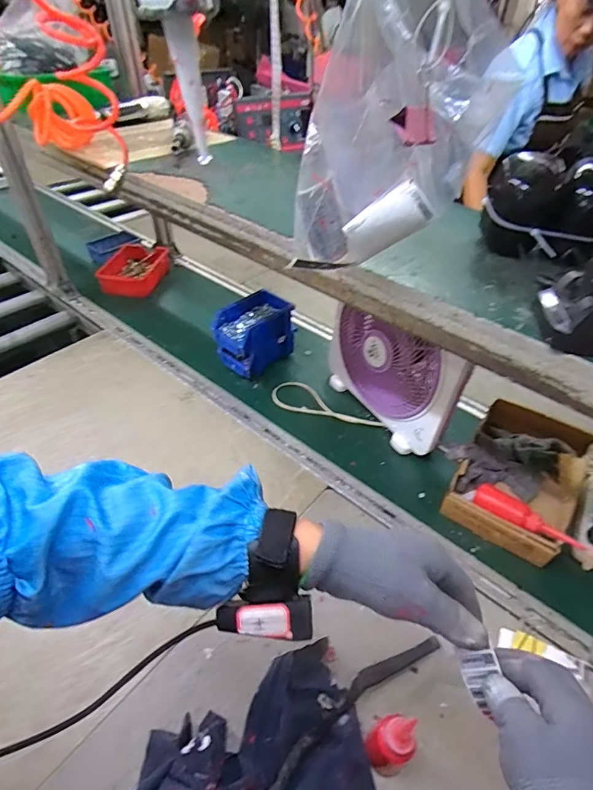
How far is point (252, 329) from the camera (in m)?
0.917
